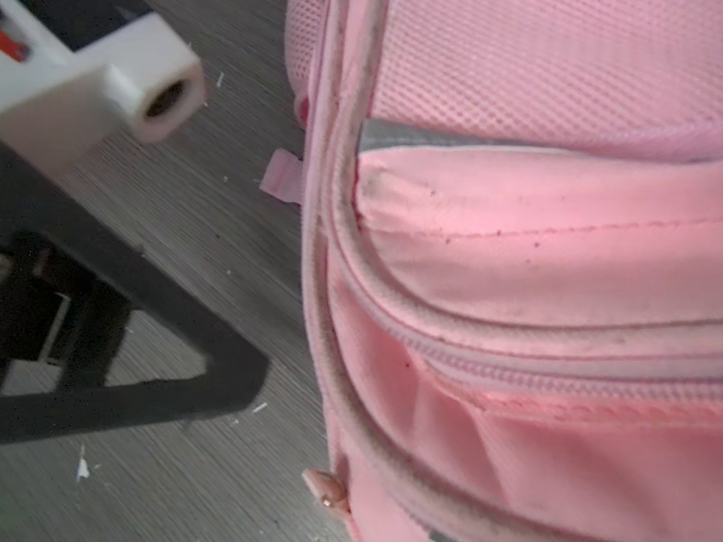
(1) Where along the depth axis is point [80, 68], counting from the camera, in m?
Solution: 0.172 metres
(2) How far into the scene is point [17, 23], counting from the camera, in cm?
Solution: 18.3 centimetres
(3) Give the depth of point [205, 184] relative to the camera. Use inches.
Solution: 13.6 inches
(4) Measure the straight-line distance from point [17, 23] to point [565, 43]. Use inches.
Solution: 6.6 inches
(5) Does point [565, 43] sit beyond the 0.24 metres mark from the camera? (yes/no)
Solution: No
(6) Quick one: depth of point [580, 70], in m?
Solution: 0.096 metres
